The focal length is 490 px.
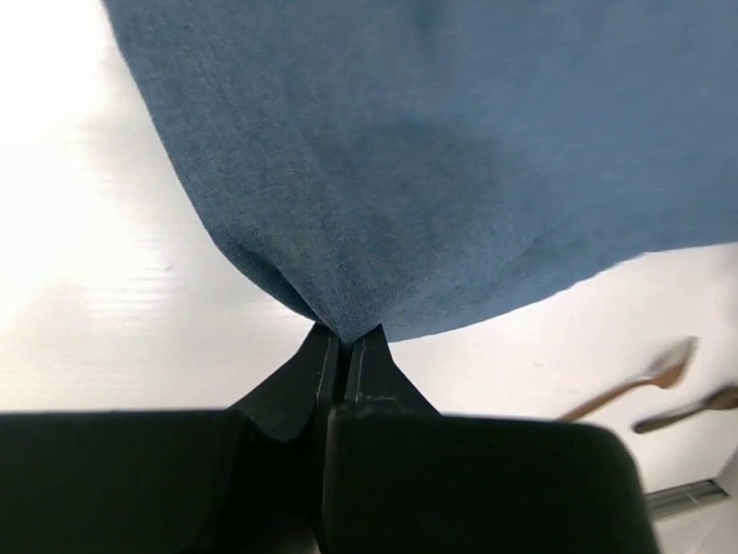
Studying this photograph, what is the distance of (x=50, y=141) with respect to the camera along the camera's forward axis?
18.3 centimetres

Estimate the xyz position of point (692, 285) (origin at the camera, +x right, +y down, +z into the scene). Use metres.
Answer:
(0.268, 0.007, 0.399)

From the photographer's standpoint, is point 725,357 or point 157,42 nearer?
point 157,42

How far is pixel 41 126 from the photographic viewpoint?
0.588 feet

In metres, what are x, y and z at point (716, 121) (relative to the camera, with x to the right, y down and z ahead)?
(0.217, -0.097, 0.301)

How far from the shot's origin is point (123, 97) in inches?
7.29

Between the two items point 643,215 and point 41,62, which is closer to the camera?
point 41,62

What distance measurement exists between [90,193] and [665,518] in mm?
724

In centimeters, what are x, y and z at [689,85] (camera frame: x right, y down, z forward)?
(18.7, -11.1, 28.0)

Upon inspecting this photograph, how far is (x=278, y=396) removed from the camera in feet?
0.285

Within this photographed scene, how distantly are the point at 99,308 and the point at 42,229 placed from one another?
4.3 centimetres

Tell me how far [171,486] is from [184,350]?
22.9 cm

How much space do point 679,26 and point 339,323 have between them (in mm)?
259

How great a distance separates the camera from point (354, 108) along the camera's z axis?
21.7 centimetres

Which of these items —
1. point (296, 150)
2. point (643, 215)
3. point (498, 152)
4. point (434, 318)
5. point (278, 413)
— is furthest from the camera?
point (643, 215)

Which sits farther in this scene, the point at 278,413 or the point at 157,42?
the point at 157,42

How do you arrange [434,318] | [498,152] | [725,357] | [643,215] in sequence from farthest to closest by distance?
[725,357]
[643,215]
[434,318]
[498,152]

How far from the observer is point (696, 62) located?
27.4 centimetres

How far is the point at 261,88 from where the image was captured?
19.8 centimetres

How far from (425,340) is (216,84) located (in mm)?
193

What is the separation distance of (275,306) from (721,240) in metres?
0.332

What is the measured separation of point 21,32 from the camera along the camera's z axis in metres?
0.165

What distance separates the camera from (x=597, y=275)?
343mm
